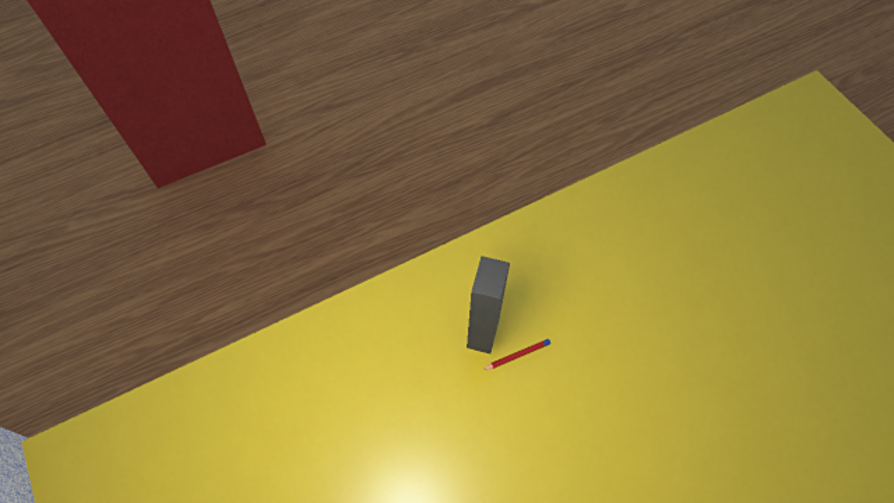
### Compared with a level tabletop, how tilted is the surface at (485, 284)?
0 degrees.

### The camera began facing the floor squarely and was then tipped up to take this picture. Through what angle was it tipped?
28 degrees.

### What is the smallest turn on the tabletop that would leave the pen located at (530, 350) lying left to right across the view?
24 degrees.

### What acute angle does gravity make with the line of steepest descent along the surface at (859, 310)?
90 degrees.

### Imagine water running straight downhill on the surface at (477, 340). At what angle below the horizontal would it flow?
90 degrees.

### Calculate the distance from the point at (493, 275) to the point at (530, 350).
21 centimetres.

